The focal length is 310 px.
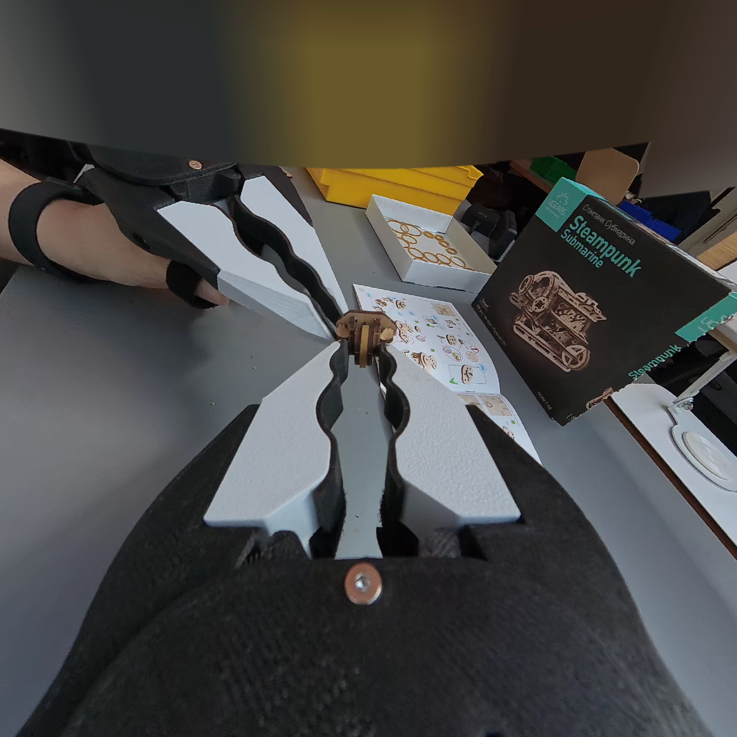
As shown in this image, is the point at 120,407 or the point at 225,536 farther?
the point at 120,407

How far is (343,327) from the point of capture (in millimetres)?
159

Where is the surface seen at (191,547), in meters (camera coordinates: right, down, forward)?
(-0.034, 0.034, 0.059)

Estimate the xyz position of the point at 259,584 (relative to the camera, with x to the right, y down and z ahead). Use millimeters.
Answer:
(-18, 35, 50)

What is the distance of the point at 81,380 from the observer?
7.66 inches

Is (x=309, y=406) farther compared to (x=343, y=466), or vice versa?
(x=343, y=466)

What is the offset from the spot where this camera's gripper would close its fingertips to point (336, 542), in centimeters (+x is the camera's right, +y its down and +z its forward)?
(-1.7, 11.8, 3.2)

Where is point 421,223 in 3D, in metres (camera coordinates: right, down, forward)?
(0.097, -0.264, 0.564)

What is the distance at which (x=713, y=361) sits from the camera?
1.00m

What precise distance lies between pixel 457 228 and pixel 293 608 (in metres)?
0.61

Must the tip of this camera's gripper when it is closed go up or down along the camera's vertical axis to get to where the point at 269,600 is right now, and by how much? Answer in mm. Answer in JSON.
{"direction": "down", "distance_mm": 49}

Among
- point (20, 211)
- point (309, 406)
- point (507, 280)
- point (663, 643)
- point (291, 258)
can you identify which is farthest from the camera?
point (507, 280)

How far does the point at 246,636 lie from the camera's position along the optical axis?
0.04 m

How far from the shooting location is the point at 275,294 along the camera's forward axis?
0.501 feet

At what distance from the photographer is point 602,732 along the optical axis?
3.7cm

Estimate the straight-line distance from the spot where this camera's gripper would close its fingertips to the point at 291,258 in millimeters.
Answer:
62

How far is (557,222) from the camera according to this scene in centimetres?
32.6

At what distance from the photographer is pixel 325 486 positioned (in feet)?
0.23

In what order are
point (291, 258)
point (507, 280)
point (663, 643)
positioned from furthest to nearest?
point (507, 280) > point (663, 643) > point (291, 258)

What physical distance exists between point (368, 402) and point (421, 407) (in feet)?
0.56

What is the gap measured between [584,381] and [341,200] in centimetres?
43.6

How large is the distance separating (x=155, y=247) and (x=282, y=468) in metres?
0.13

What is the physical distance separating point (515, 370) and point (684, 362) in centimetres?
115.6

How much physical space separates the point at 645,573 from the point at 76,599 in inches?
14.75

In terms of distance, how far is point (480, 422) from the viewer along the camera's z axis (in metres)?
0.09

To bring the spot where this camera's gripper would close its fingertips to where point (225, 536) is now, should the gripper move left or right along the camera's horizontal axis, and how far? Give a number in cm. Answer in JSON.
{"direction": "left", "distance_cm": 2.7}
